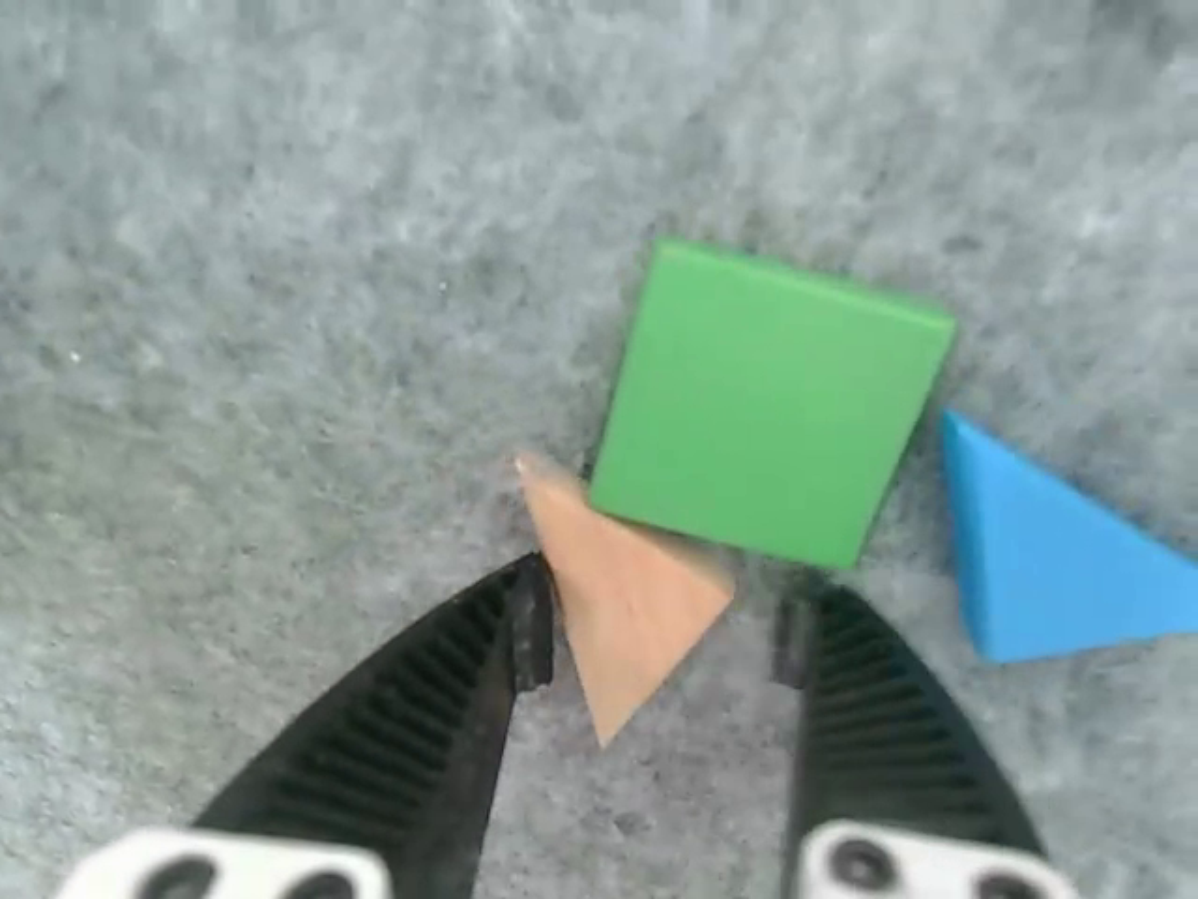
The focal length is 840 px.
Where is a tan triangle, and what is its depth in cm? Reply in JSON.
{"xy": [633, 596], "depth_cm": 11.7}
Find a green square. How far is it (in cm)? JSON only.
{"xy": [768, 403], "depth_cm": 10.5}
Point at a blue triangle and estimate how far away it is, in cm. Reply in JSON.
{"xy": [1039, 553], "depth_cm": 10.8}
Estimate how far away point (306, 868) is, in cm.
7.3
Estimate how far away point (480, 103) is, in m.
0.100
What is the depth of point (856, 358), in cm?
10.2
